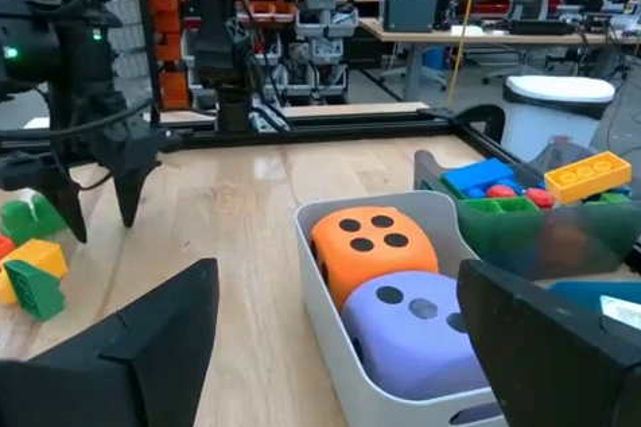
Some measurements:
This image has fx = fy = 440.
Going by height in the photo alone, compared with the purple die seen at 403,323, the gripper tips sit higher.
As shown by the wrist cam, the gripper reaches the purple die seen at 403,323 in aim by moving down.
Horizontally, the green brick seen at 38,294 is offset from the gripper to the left.
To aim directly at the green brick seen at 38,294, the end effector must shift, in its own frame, down.
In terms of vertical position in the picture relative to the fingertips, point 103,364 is further down.
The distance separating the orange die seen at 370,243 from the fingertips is 20.3cm.
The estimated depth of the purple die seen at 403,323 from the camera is 23.9cm.
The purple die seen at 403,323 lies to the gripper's right.
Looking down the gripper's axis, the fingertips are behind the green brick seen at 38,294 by 19.8cm.
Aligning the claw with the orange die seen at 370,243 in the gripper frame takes 3.9cm to the right and 7.9cm down.
